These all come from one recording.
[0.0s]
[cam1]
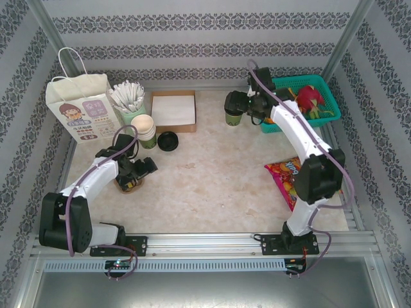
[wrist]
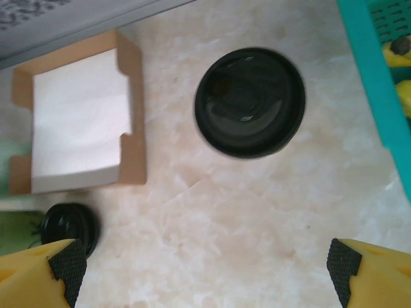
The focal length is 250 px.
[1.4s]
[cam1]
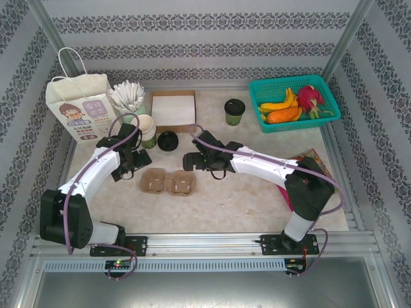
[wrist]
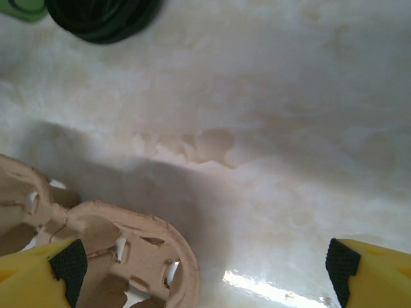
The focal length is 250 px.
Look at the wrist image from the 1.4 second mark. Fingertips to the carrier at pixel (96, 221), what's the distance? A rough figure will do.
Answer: 0.12m
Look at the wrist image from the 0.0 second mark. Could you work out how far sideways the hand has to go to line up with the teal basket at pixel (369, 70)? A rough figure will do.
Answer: right by 0.11m
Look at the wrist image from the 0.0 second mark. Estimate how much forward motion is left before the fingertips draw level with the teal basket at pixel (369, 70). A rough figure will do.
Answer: 0.11m
